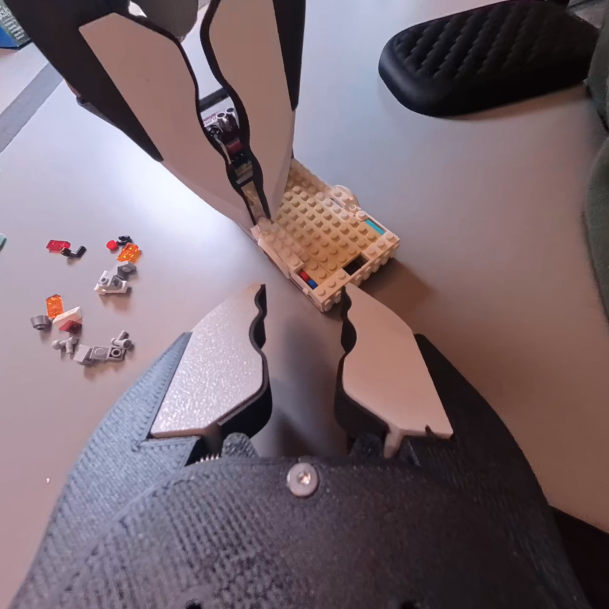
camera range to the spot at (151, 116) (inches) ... 3.9
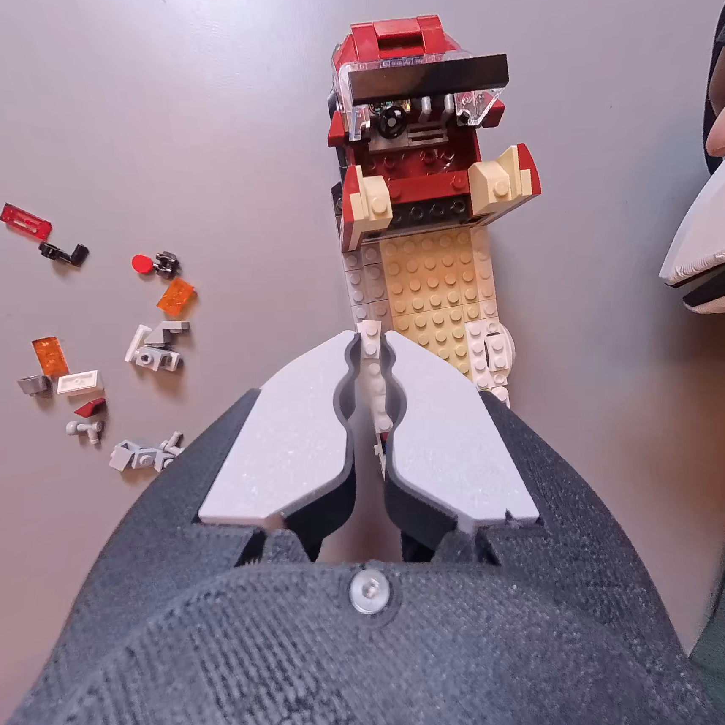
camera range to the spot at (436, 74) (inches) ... 3.9
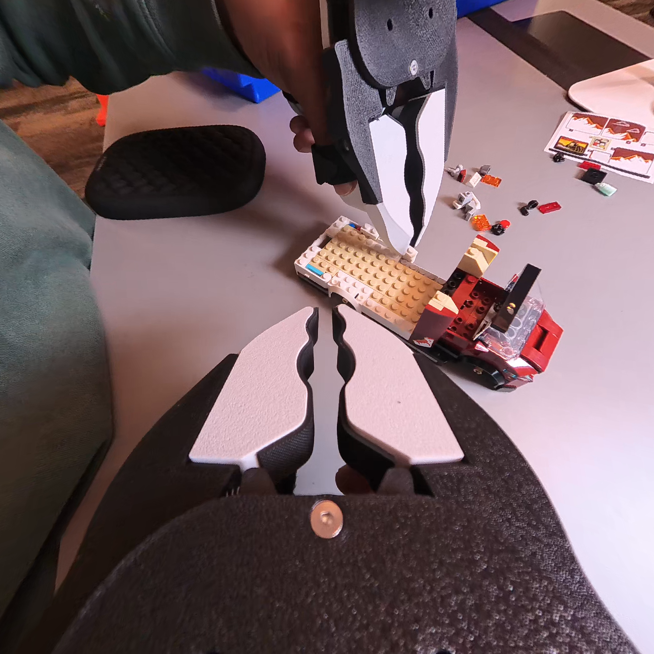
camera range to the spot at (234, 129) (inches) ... 12.0
